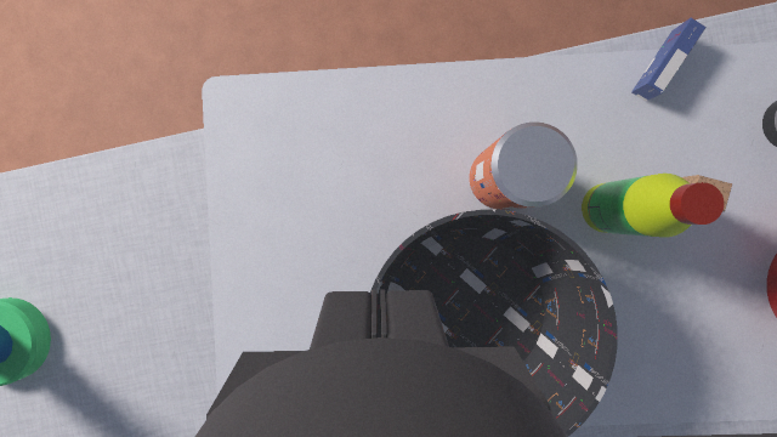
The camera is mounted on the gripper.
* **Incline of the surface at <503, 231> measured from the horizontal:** 71°
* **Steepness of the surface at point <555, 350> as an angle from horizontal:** 70°
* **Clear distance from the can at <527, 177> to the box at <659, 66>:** 13 cm
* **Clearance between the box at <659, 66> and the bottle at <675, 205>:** 9 cm
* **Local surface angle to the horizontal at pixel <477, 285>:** 0°
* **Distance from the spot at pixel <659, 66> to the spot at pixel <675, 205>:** 18 cm
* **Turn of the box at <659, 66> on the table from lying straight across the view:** 57°
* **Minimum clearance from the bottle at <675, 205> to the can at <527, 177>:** 6 cm
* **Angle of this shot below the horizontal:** 88°
